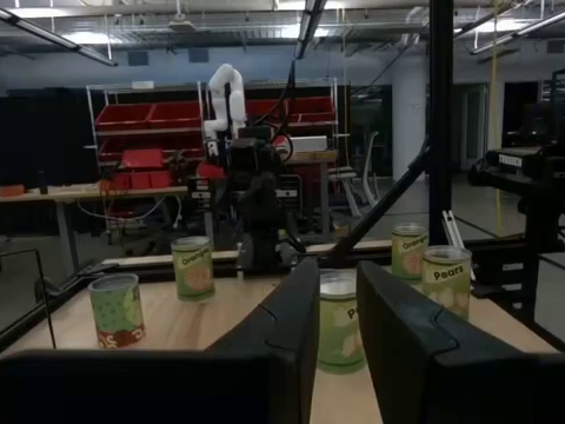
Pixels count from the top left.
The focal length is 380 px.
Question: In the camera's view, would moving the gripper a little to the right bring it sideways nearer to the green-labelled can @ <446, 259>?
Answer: Yes

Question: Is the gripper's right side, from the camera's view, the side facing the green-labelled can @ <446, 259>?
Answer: Yes

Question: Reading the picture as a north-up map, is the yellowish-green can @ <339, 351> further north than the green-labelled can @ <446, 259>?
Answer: No

